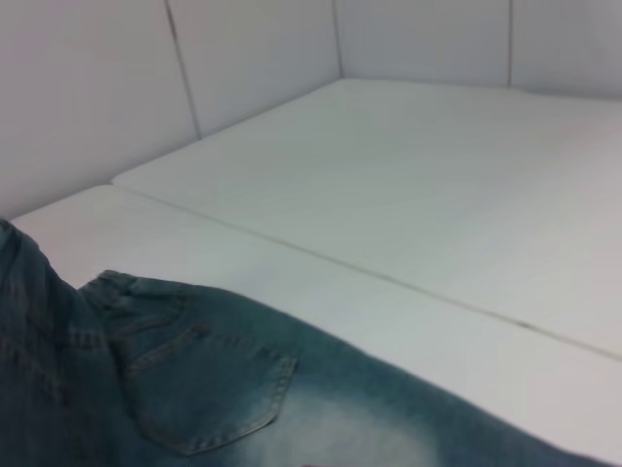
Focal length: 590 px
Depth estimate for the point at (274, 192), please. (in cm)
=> 80.4 cm from the camera.
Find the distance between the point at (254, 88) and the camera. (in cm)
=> Looks like 110.4 cm.
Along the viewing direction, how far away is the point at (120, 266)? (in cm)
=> That's 67.6 cm.
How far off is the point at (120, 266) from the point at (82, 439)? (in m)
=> Straight line: 0.279 m.
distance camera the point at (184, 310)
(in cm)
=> Roughly 54.6 cm.
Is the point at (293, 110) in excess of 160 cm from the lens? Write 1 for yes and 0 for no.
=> 0
